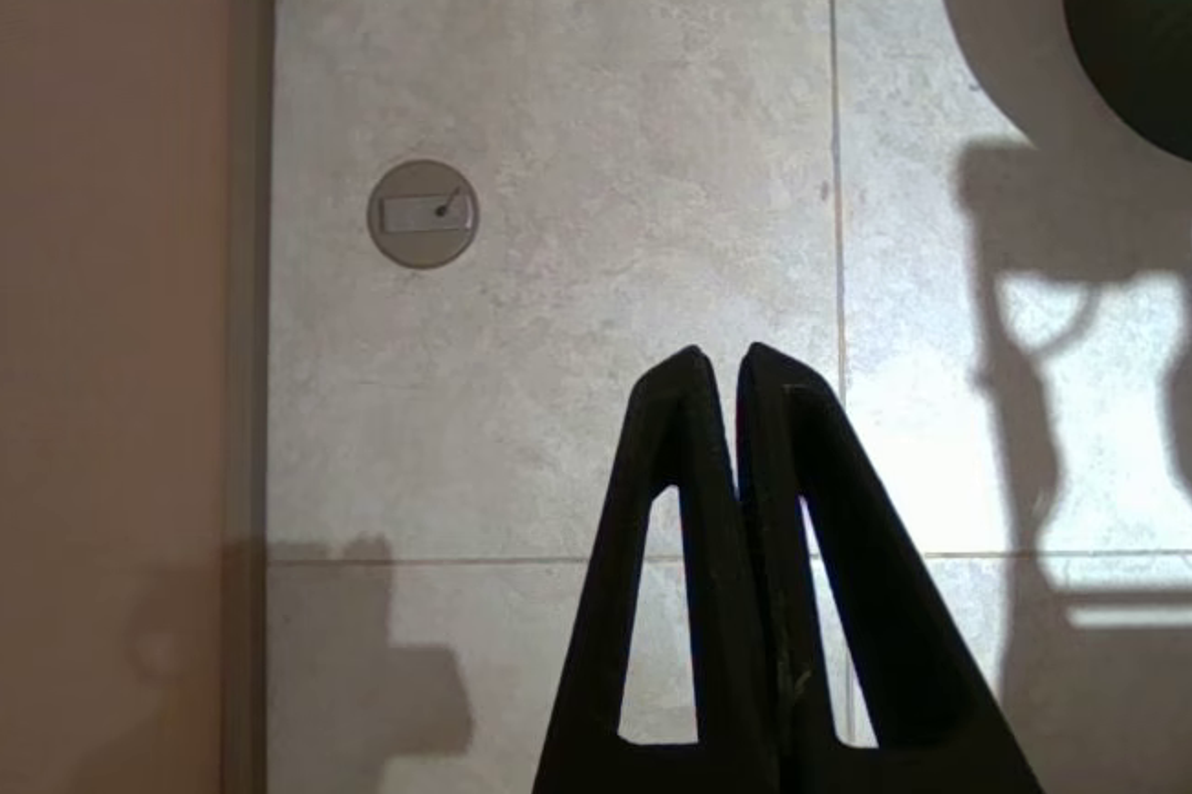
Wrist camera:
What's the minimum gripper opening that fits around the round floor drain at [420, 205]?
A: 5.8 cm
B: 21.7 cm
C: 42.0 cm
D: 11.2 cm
A

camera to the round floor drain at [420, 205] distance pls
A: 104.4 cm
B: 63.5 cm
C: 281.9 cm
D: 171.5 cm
B

